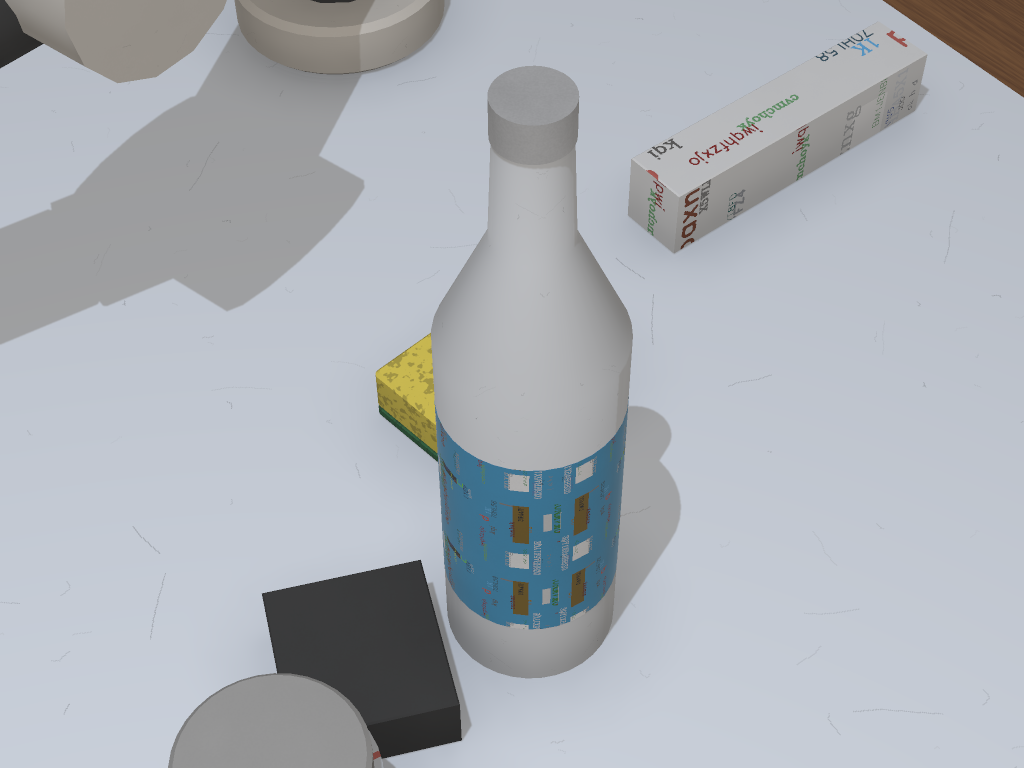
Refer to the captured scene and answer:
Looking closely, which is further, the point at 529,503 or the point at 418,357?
the point at 418,357

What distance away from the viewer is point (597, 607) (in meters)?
0.755

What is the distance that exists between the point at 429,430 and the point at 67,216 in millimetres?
268

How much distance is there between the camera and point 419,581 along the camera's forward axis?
76.9 cm

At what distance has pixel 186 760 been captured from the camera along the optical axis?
0.641 m

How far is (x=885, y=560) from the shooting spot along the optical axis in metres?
0.814

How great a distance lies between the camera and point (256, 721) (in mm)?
651

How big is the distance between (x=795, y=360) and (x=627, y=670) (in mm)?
206

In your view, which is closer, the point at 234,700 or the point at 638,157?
the point at 234,700

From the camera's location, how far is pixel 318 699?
65.7cm

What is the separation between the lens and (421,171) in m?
0.989

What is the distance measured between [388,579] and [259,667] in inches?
2.79

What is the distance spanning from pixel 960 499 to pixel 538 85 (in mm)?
368

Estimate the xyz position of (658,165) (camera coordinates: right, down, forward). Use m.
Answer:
(0.078, -0.116, 0.928)

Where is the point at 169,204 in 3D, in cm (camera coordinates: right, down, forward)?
(-19.1, -10.0, 97.2)

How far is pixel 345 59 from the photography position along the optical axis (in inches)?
40.61

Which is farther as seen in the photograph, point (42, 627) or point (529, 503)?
point (42, 627)
